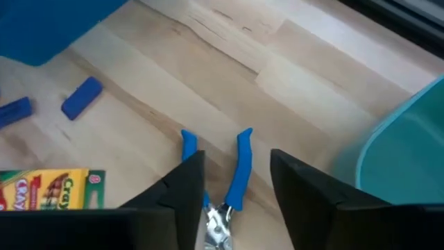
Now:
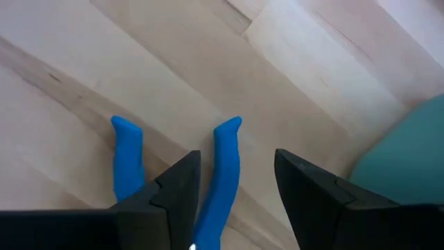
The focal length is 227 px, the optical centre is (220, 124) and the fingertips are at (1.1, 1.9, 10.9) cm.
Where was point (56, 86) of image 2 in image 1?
[152, 117]
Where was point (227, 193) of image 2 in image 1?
[243, 177]
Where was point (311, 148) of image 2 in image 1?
[303, 147]
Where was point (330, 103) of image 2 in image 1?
[315, 118]
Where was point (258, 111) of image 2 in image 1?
[265, 125]
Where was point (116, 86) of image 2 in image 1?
[183, 115]
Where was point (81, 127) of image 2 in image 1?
[164, 138]
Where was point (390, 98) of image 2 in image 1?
[360, 112]
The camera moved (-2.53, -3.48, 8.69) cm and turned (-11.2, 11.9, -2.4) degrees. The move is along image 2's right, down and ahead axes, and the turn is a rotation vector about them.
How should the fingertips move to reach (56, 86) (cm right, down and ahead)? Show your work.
Match in image 1: (152, 117)
Lens distortion: small
Corrected for the turn = (152, 117) rotated by (11.2, -11.9, 2.4) degrees = (95, 64)
Disparity in x = 95 − 56 = 39 px
Pixels from centre = 95 − 220 = -125 px
Depth = (focal length × move right − pixels from centre × move ahead) / disparity = (227 × (-2.53) − (-125) × 8.69) / 39 = (-574.31 − (-1086.25)) / 39 = 511.94 / 39 = 13.1 cm
Right of the camera ≈ -9.6 cm
Down from the camera ≈ -2.2 cm
From the fingertips = (right, down, depth) − fingertips = (-9.6, -2.2, 13.1) − (1.1, 1.9, 10.9) = (-10.7, -4.1, 2.2) cm
Between the fingers? no
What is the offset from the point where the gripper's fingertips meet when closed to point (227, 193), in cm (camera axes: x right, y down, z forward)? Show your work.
Match in image 1: (243, 177)
Lens distortion: small
Corrected for the turn = (243, 177) rotated by (11.2, -11.9, 2.4) degrees = (194, 132)
Disparity in y = 132 − 193 = -61 px
Pixels from centre = 132 − 124 = 8 px
Depth = (focal length × move down − pixels from centre × move ahead) / disparity = (227 × (-3.48) − 8 × 8.69) / (-61) = (-789.96 − 69.52) / (-61) = -859.48 / (-61) = 14.1 cm
Right of the camera = (x − centre x) × depth / focal length = (227 − 220) × 14.1 / 227 = 0.4 cm
Down from the camera = (y − centre y) × depth / focal length = (193 − 124) × 14.1 / 227 = 4.3 cm
From the fingertips = (right, down, depth) − fingertips = (0.4, 4.3, 14.1) − (1.1, 1.9, 10.9) = (-0.7, 2.4, 3.2) cm
Between the fingers? no
